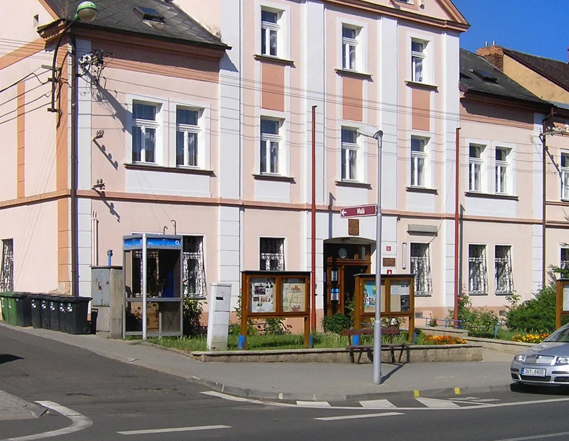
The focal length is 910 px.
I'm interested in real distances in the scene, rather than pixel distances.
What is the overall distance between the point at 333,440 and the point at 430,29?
923 inches

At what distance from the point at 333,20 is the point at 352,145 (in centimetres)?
414

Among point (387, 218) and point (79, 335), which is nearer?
point (79, 335)

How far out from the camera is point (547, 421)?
1398 centimetres

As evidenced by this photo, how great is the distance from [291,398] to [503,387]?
543 cm

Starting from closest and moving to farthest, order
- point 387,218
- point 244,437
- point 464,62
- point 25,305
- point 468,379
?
1. point 244,437
2. point 468,379
3. point 25,305
4. point 387,218
5. point 464,62

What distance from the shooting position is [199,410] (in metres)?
14.5

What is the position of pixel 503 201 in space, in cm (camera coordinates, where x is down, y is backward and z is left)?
(-71, -3484, -832)

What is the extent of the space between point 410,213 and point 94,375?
16.7 metres

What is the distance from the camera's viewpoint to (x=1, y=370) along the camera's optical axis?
55.5ft

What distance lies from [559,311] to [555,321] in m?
2.19

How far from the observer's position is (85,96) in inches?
949

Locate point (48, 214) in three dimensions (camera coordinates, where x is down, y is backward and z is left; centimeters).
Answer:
(-16, -2468, 646)

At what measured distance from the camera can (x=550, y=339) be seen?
1954 cm

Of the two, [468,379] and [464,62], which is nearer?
[468,379]

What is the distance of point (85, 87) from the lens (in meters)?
24.1

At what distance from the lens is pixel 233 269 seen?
2680 centimetres

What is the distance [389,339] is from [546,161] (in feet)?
52.6

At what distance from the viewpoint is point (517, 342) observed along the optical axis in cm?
2614

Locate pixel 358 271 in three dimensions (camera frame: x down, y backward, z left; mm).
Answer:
(1679, -30230, -2427)

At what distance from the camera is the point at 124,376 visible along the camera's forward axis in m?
17.3

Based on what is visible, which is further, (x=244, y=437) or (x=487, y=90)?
(x=487, y=90)

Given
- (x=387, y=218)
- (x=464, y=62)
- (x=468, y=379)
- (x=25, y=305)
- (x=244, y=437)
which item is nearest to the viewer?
(x=244, y=437)
